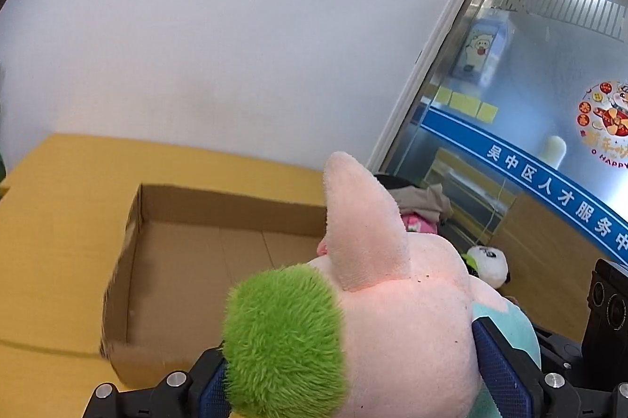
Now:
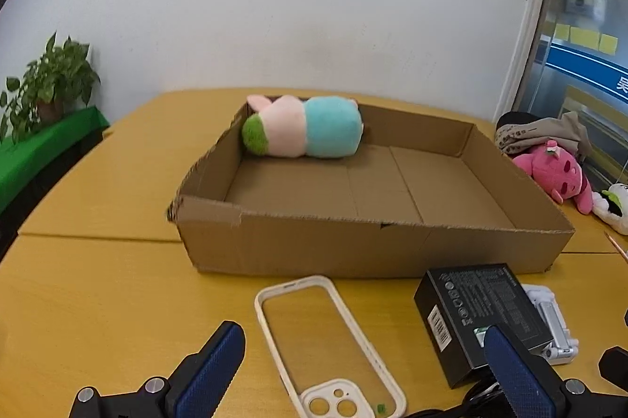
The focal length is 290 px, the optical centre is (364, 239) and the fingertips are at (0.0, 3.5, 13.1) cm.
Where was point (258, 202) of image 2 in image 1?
[160, 320]
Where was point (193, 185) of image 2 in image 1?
[111, 316]
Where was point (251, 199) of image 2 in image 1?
[153, 312]
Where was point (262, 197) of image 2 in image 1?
[162, 312]
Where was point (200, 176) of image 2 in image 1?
[112, 303]
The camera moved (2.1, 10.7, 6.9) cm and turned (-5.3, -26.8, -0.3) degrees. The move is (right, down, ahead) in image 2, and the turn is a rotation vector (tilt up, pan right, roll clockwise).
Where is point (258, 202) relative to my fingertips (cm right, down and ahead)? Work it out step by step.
Match in image 1: (160, 320)
Lens distortion: too large to triangulate
Estimated depth: about 33.8 cm
Right of the camera: about -13.1 cm
Down from the camera: about -4.6 cm
Offset = (right, down, depth) - fingertips = (-13.1, -4.6, 33.8) - (0.0, 3.5, 13.1) = (-13.1, -8.1, 20.7) cm
Between the fingers? no
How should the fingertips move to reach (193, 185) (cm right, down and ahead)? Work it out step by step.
Match in image 1: (111, 316)
Lens distortion: too large to triangulate
Estimated depth: about 24.1 cm
Right of the camera: about -16.5 cm
Down from the camera: about -5.3 cm
Offset = (right, down, depth) - fingertips = (-16.5, -5.3, 24.1) - (0.0, 3.5, 13.1) = (-16.5, -8.8, 11.0) cm
Between the fingers? no
